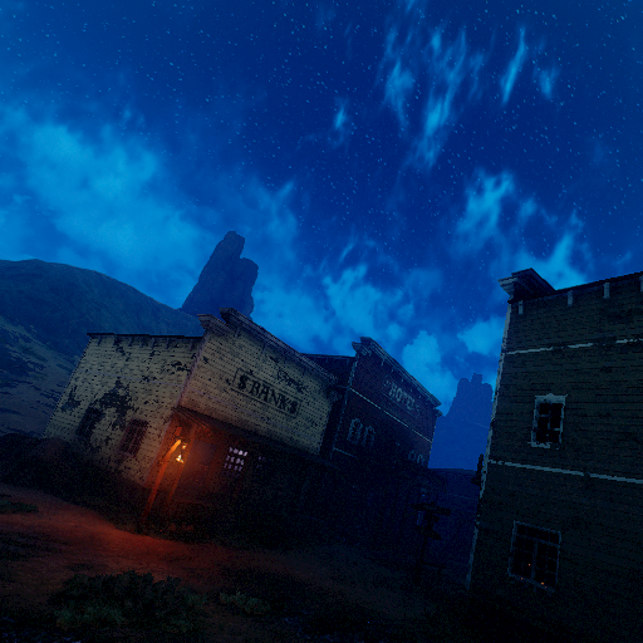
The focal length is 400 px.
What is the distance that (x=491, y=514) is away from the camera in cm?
1207

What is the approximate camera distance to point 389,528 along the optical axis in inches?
990

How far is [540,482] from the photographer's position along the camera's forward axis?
37.1 feet

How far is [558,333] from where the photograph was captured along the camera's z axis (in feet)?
42.9

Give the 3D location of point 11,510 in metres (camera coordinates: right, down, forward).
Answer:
(-8.38, 5.19, 11.25)

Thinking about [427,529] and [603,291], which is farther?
[427,529]

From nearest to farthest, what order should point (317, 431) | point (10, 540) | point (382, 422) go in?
point (10, 540) → point (317, 431) → point (382, 422)

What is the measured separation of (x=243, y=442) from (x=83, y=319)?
4992cm

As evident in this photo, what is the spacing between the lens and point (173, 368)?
58.2ft

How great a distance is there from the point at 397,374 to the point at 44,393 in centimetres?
2824

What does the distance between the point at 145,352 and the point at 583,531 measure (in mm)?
18631

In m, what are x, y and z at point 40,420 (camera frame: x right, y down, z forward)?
(-19.36, 6.97, 29.01)

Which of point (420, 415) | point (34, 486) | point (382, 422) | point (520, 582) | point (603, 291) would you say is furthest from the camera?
point (420, 415)

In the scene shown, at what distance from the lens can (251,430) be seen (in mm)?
19472

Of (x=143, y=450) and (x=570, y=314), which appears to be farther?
(x=143, y=450)

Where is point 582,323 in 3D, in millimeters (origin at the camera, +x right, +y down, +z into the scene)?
(8530, 80, 12549)

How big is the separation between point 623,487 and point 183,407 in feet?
49.4

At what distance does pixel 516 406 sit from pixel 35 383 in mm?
37032

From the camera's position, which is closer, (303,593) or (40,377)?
(303,593)

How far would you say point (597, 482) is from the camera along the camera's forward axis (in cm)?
1014

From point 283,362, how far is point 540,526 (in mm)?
13866

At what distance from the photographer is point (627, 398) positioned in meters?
10.5

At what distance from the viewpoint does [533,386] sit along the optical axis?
42.4ft
